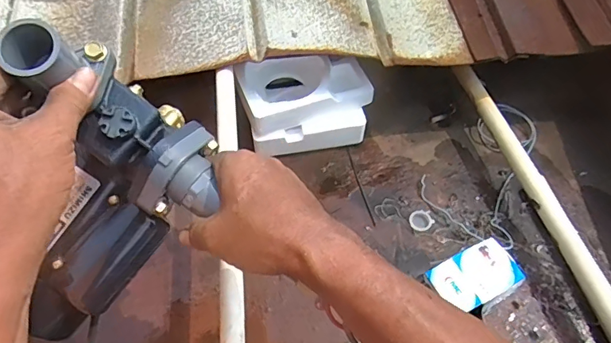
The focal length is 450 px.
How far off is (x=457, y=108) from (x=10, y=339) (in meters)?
0.799

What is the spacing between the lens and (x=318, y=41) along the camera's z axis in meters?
0.688

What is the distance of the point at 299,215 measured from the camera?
0.300m

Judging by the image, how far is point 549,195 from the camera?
69.9 cm

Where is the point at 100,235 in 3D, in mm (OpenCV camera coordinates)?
(-182, 57, 401)

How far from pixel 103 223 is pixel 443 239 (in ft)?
1.719

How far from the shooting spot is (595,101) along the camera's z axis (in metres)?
0.789

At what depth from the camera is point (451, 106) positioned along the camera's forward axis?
875mm

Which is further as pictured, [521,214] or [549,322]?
[521,214]

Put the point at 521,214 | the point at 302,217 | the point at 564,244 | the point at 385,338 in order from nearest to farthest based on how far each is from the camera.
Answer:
the point at 385,338, the point at 302,217, the point at 564,244, the point at 521,214

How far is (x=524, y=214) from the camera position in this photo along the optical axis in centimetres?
75.6

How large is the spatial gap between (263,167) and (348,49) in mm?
415

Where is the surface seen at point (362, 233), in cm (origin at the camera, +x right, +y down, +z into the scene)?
(9.2, 10.1, 73.9)

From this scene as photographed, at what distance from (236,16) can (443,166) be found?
1.434 ft

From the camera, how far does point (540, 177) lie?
718mm

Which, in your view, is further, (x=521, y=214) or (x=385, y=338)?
(x=521, y=214)

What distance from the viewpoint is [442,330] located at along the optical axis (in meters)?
0.261

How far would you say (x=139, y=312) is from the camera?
67.1cm

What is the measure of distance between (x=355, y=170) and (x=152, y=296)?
394 millimetres

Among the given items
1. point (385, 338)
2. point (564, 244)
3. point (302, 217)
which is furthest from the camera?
point (564, 244)

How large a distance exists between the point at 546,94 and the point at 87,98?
0.839m

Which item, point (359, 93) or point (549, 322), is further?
point (359, 93)

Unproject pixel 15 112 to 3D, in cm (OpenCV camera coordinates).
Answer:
(-20.2, -4.1, 31.6)
